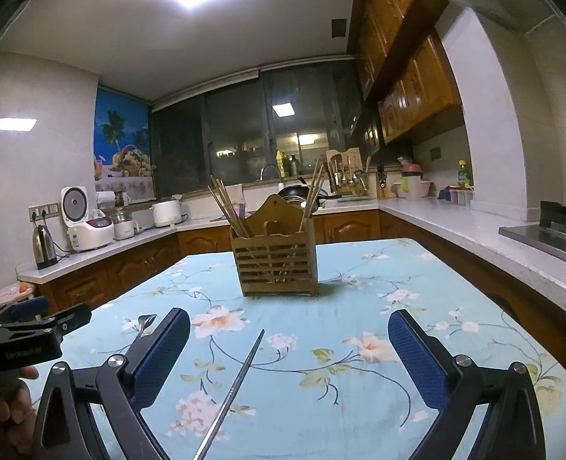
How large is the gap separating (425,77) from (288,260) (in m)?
1.166

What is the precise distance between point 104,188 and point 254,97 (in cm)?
165.5

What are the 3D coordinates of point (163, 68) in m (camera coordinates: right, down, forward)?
(-1.121, -1.531, 1.650)

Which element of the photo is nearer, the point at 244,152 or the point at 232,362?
the point at 232,362

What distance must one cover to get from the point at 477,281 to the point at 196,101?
2.741 meters

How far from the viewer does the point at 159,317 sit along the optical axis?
14.92 inches

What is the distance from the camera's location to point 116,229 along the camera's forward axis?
138.3cm

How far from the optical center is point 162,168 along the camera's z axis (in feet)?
7.851

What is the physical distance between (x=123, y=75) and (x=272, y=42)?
4.633ft

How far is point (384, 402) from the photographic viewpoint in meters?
0.158

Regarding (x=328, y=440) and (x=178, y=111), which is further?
(x=178, y=111)

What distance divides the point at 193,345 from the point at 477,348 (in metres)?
0.369

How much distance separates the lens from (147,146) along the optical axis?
2.255 metres

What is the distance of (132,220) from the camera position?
1.511 m

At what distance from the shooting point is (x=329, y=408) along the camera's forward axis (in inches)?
6.54

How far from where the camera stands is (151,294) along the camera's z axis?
0.499 meters

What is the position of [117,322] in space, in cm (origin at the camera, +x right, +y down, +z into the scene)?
(-32.4, 17.5, 36.0)

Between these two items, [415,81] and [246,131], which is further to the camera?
[246,131]

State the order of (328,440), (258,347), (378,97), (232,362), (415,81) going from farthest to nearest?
(378,97), (415,81), (258,347), (232,362), (328,440)

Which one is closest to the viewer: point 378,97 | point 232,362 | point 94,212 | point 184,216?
point 232,362

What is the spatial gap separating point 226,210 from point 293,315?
0.228m

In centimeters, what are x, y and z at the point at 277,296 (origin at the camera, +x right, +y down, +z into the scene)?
(-1.0, 12.3, 43.5)

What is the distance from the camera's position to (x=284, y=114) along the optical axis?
2.108 m
